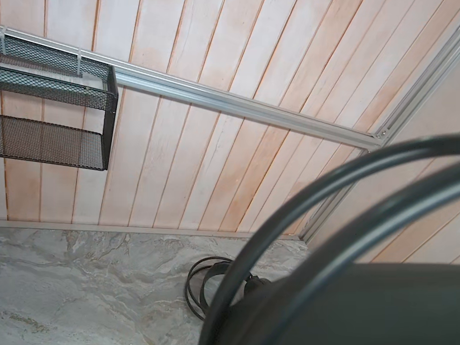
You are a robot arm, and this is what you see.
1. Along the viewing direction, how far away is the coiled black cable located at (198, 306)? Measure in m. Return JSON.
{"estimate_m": 0.702}
